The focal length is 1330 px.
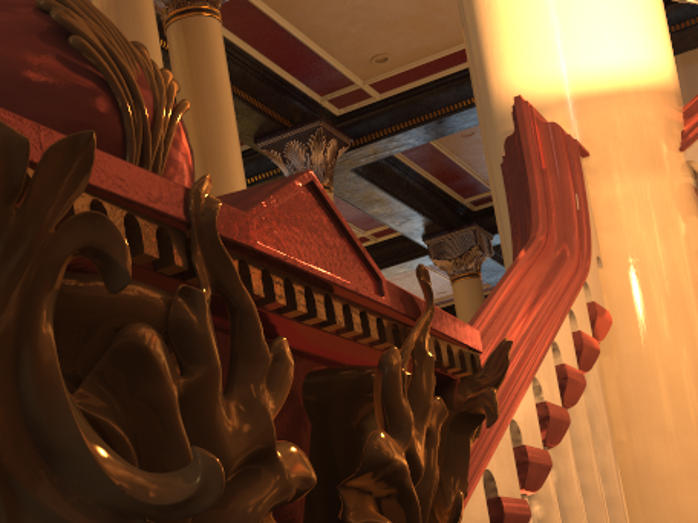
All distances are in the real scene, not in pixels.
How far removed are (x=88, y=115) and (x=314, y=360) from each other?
0.16 metres

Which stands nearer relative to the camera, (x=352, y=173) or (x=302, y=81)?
(x=302, y=81)

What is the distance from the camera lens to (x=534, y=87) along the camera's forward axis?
7.72 feet

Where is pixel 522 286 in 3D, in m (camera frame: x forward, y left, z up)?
(1.87, -0.24, -0.04)

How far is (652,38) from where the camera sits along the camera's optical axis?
2.39 m

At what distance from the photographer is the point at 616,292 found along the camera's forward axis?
2.22 meters

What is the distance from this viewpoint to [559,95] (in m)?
2.33

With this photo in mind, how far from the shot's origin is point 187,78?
853 cm

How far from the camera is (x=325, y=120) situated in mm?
11955

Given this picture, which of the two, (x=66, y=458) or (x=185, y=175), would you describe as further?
(x=185, y=175)

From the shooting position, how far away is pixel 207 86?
27.9ft

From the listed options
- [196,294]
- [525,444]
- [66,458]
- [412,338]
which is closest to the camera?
[66,458]

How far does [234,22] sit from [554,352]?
9.16m

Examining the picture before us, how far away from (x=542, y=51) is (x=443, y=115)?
1017 cm

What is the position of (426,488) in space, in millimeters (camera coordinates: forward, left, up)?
(703, -43, -120)

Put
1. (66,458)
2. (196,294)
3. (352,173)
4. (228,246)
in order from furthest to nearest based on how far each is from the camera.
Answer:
1. (352,173)
2. (228,246)
3. (196,294)
4. (66,458)

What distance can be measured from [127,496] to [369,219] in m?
15.3

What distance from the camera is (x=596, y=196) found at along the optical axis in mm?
2267

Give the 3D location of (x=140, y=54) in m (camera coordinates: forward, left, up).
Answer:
(0.70, 0.11, 0.10)

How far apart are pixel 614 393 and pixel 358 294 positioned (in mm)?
1598

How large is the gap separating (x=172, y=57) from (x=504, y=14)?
645cm

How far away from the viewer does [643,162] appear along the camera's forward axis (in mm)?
2285

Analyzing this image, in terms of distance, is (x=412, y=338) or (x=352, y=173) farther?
(x=352, y=173)
